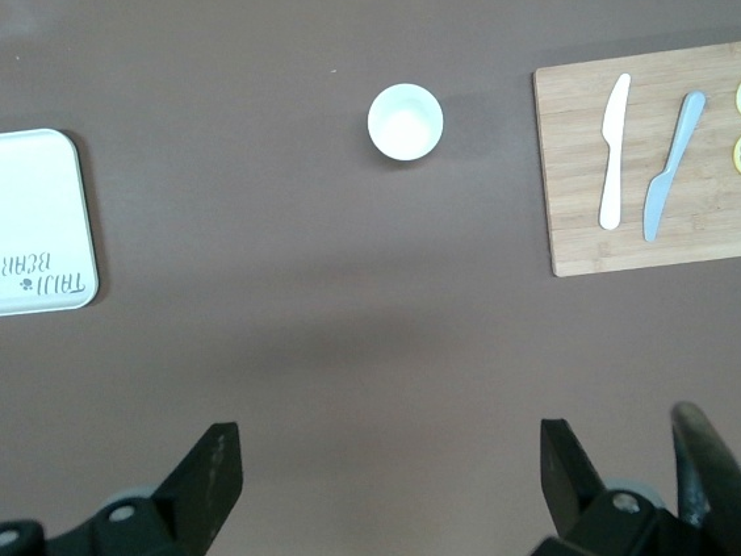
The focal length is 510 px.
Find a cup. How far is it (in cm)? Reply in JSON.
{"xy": [404, 116], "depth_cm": 55.9}
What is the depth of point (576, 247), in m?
0.59
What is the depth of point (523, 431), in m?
0.62
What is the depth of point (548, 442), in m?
0.14
